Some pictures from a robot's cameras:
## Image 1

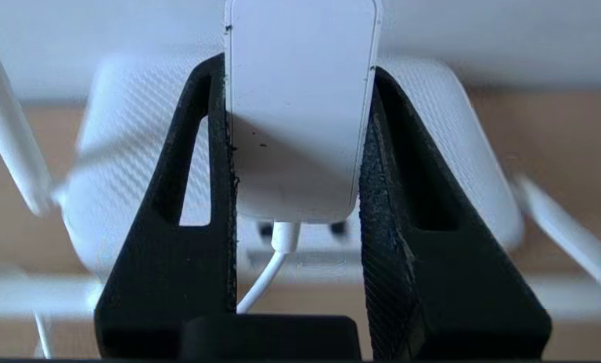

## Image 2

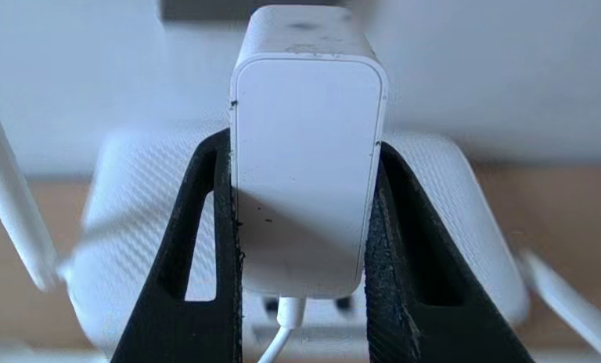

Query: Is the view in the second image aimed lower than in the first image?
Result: no
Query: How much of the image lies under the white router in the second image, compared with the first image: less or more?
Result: less
